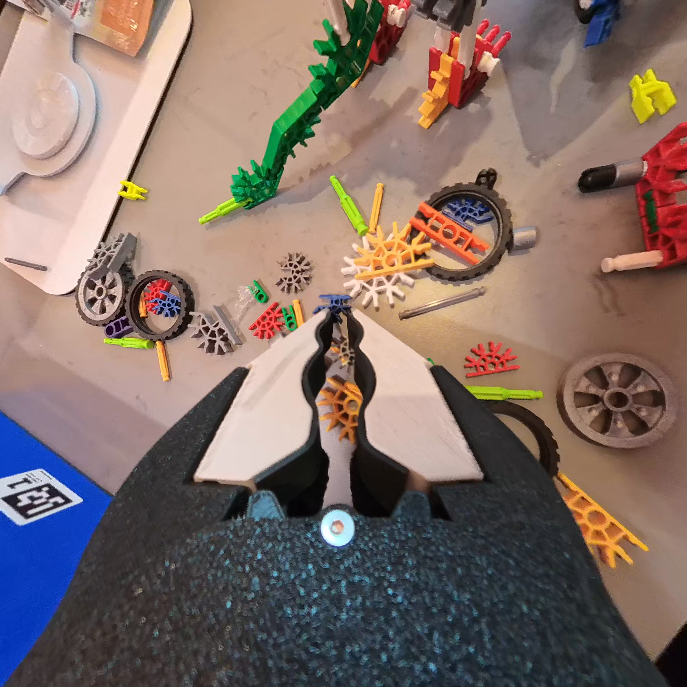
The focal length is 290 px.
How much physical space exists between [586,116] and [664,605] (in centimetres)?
20.9

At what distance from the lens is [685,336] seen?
0.386ft

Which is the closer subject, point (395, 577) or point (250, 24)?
point (395, 577)

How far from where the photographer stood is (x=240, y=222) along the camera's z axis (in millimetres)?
175

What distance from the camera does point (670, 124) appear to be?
122 millimetres

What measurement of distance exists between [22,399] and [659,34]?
1.393ft

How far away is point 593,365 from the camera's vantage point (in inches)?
4.73

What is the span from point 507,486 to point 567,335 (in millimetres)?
99

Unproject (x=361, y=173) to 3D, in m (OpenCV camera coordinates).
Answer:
(0.010, -0.092, 0.157)

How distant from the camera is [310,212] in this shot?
0.164 meters

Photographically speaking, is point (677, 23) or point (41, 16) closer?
point (677, 23)

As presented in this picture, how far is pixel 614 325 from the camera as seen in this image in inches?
4.89

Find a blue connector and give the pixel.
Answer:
(333,303)

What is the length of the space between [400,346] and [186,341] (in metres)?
0.140

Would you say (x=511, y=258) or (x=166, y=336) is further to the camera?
(x=166, y=336)

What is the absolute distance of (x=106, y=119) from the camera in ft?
0.663

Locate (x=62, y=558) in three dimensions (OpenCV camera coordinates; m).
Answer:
(-0.136, 0.104, 0.140)

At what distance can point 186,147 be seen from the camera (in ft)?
0.616
